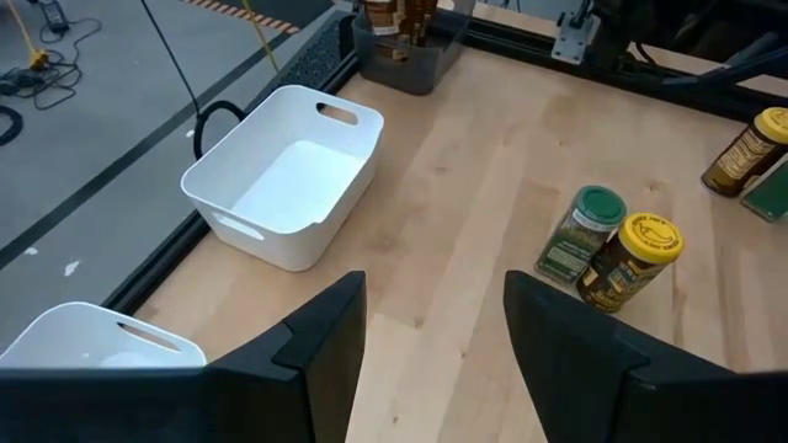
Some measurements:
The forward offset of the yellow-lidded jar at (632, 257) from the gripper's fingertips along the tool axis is 21.4 centimetres.
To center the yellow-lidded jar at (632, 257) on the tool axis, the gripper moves 19.1 centimetres right and 8.6 centimetres down.
